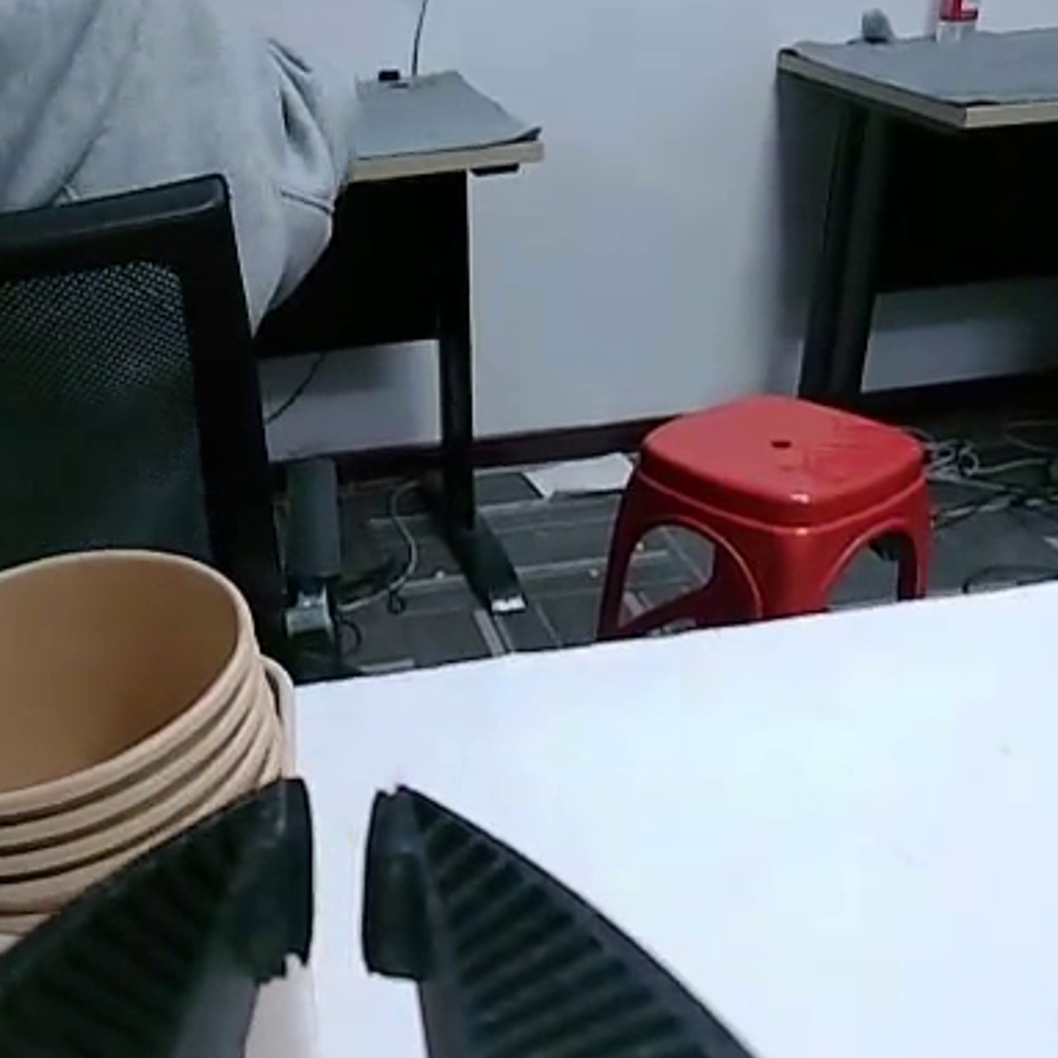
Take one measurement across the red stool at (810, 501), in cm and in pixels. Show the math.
Real size ≈ 33.3 cm
Endpoints: (617, 525), (927, 487)
Apparent size = √((927 − 617)² + (525 − 487)²) = 312 px
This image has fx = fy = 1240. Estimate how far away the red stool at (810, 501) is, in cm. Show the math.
Distance from the camera = focal length × real size / apparent size = 1240 × 33.3 / 312 = 132.3 cm
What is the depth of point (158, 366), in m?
0.619
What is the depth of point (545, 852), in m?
0.434
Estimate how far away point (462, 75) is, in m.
1.915
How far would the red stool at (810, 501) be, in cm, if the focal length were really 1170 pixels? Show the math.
Distance from the camera = focal length × real size / apparent size = 1170 × 33.3 / 312 = 124.9 cm
